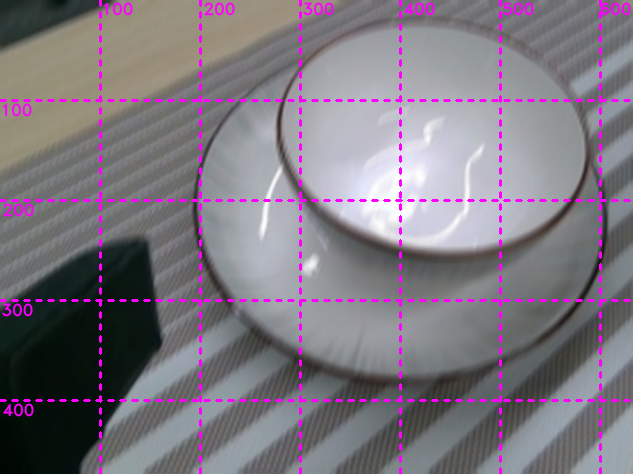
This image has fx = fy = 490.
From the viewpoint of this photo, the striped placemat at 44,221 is 26 centimetres away.
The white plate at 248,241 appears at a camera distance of 23 centimetres.
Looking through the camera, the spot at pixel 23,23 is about 139 centimetres away.
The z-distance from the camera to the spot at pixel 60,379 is 7 centimetres.
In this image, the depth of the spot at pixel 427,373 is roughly 18 centimetres.
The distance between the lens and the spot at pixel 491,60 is 19 centimetres.
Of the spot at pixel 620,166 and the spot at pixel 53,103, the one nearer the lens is the spot at pixel 620,166.
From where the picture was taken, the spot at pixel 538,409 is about 19 centimetres away.
